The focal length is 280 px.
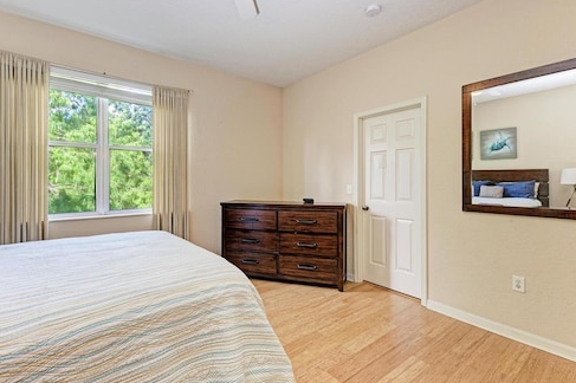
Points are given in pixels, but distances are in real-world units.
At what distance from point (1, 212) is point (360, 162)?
336 centimetres

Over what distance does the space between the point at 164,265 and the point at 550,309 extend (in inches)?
99.5

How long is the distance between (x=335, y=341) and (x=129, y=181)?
2.56 m

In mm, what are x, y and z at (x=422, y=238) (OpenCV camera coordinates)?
(1264, 430, 2728)

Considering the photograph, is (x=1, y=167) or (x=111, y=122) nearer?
(x=1, y=167)

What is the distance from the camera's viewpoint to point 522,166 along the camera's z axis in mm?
2147

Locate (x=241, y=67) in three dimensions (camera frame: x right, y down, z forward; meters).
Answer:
(-0.58, -1.56, 3.48)

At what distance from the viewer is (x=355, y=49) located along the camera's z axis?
303 centimetres

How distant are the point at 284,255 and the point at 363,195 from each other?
116 centimetres

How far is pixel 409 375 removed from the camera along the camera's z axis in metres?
1.80

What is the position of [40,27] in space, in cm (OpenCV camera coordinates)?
(-217, -144, 238)

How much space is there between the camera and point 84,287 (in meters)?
1.11

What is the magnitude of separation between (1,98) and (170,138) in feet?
4.49

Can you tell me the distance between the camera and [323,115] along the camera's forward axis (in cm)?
368

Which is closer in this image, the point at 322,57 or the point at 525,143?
the point at 525,143

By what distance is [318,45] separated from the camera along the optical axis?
2.93 metres

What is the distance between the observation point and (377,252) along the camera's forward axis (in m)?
3.27

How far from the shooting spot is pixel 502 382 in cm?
174

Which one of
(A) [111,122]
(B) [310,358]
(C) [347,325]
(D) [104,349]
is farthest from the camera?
(A) [111,122]

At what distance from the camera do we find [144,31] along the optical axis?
2591mm

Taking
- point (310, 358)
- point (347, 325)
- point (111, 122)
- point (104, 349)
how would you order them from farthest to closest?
point (111, 122) > point (347, 325) > point (310, 358) > point (104, 349)

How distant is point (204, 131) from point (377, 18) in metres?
2.24

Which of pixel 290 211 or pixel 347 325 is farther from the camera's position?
pixel 290 211
